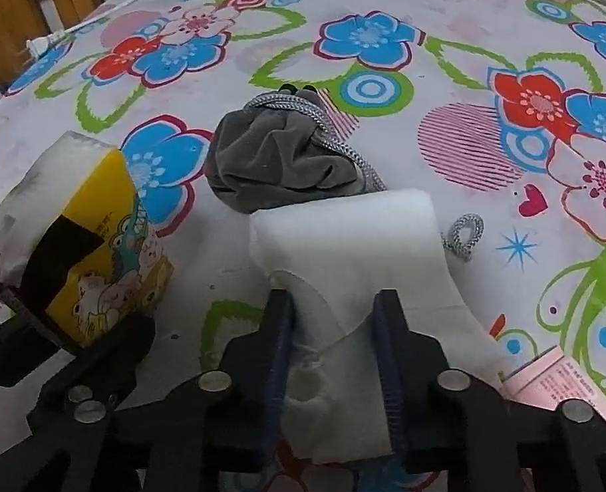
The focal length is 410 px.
- distance from camera to the crumpled grey drawstring pouch at (279, 159): 5.9 in.
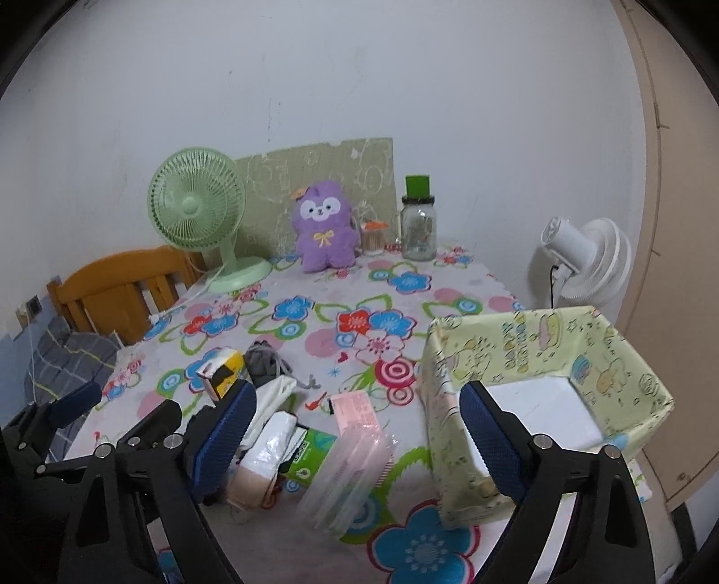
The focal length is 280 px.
- distance from camera to the open box at (548, 395): 9.5 in.
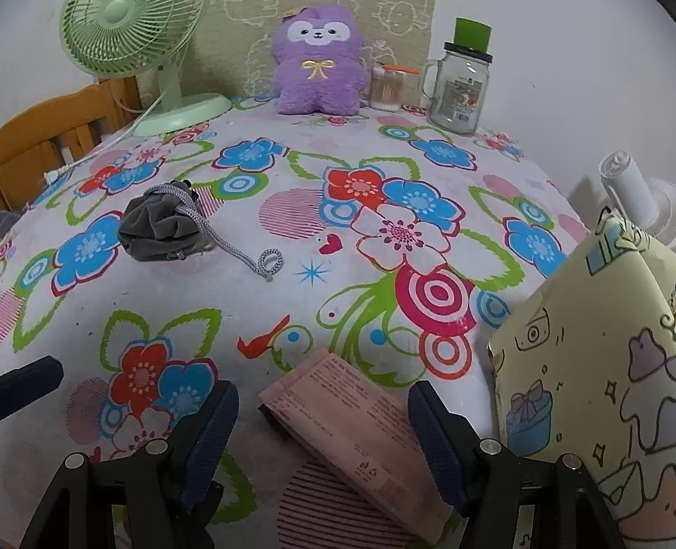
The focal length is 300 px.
- distance from camera to the grey pouch at (160, 228): 6.1 in.
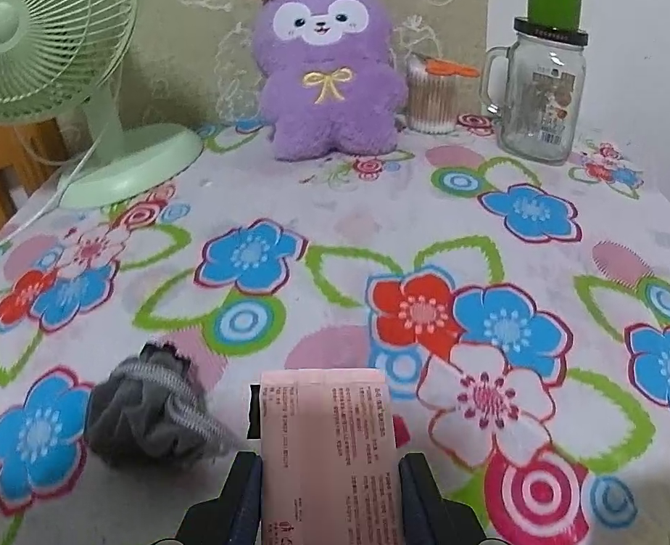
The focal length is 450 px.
- distance from camera to the floral tablecloth at (479, 233): 12.3 in.
